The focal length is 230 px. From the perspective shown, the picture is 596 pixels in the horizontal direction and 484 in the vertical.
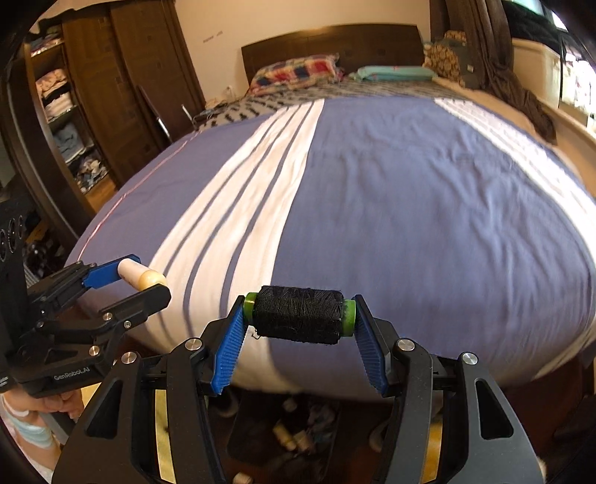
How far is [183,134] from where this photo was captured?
1536 mm

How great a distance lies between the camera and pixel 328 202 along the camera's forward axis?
0.274 metres

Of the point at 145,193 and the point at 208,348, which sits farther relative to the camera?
the point at 145,193

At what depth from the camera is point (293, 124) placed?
596mm

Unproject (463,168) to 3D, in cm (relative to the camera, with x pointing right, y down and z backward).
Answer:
(27.2, -12.5, -28.6)

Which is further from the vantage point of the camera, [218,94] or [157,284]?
[218,94]

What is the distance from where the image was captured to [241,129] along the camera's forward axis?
720 mm

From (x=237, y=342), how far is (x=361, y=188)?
24.6 centimetres

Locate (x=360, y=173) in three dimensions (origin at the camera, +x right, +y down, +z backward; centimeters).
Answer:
(8.9, -10.2, -30.8)

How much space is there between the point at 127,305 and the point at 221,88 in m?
2.281

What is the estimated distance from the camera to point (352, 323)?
0.097 meters

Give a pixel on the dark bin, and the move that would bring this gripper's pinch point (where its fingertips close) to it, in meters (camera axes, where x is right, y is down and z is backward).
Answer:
[283,431], offset (-0.036, 0.443, -0.314)

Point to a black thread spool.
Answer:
[299, 314]

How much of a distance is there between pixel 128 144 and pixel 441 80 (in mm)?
2179

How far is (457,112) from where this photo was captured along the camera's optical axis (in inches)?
20.69

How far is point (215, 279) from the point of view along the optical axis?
232 millimetres

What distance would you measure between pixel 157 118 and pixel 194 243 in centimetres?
160.5

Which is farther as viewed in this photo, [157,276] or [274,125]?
[274,125]

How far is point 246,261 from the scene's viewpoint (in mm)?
237
